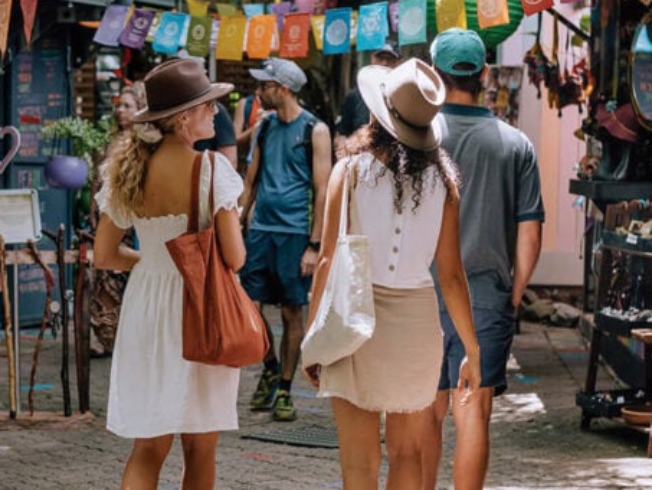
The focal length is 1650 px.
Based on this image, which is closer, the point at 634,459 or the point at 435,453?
the point at 435,453

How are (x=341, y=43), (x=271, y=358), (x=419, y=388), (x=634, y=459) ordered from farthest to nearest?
(x=341, y=43), (x=271, y=358), (x=634, y=459), (x=419, y=388)

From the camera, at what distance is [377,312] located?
5985 millimetres

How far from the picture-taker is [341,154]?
619 centimetres

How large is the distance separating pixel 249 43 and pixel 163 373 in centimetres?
911

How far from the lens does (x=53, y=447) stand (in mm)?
9515

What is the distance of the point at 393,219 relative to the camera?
237 inches

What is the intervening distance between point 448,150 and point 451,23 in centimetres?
615

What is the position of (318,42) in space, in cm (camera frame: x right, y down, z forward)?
(-7, -189, 1557)

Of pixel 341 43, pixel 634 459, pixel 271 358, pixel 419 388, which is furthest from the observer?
pixel 341 43

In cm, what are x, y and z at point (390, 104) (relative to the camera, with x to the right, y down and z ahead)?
(23, -51, 605)

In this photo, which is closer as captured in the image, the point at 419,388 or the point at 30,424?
the point at 419,388

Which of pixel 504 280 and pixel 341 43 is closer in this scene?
pixel 504 280

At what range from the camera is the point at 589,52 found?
1497 centimetres

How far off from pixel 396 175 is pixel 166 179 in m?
0.87

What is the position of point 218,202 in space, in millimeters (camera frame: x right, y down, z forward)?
(-403, -159, 6169)

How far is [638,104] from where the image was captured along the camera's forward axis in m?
10.5

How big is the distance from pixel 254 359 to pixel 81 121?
376 inches

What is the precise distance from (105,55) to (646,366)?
1018 centimetres

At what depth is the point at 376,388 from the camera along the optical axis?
5.88m

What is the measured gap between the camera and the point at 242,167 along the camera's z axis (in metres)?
16.0

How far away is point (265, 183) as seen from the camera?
10471mm

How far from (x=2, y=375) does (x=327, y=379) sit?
741cm
